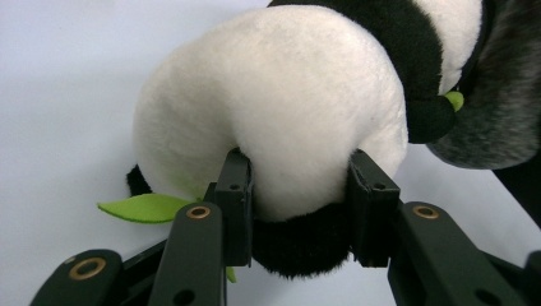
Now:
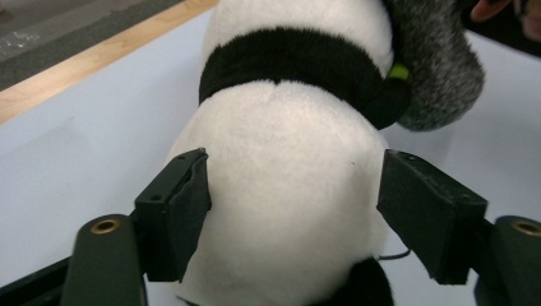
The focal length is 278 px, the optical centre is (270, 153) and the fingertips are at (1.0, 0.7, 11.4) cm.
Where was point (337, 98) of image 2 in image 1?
[391, 63]
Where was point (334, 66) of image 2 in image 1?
[407, 40]
